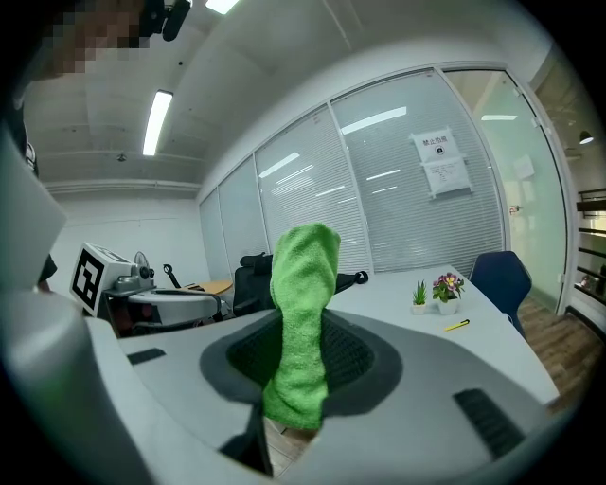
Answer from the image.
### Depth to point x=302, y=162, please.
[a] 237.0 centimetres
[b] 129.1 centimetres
[b]

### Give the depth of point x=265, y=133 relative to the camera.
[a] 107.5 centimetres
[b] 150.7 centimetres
[b]

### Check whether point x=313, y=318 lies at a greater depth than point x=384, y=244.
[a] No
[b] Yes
[a]

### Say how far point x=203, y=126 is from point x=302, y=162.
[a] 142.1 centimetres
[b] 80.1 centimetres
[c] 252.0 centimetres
[c]

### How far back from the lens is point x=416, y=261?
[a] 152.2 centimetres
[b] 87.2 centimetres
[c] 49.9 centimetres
[b]

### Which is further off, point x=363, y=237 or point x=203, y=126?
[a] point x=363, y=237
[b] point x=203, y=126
[b]

